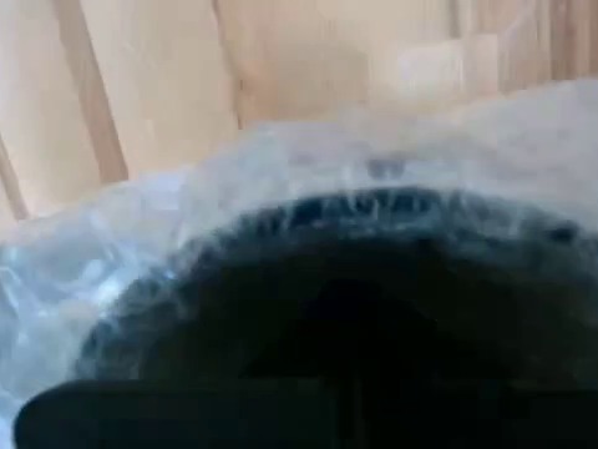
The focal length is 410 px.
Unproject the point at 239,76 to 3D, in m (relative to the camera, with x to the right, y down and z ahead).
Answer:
(-0.016, -0.041, 0.114)

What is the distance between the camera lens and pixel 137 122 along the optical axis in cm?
11.9

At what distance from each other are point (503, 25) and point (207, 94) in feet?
0.27

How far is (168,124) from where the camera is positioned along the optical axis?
11.9 centimetres

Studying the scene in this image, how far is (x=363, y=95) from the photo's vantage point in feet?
0.37

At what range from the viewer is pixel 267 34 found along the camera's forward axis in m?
0.11

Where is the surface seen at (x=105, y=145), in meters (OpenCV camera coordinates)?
(-0.057, -0.023, 0.122)

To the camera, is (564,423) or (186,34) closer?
(564,423)

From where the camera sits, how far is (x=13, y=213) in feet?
0.43

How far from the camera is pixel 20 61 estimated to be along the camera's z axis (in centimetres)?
11.4

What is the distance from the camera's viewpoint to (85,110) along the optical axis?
0.12 m

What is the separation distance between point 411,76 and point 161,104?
2.80 inches

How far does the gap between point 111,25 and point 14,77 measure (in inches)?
1.27

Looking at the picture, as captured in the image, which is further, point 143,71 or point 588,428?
point 143,71

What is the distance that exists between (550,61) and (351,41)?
0.181 ft

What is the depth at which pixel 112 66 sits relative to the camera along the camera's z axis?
11.4 cm

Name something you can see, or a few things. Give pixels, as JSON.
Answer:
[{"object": "mug", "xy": [380, 324]}]
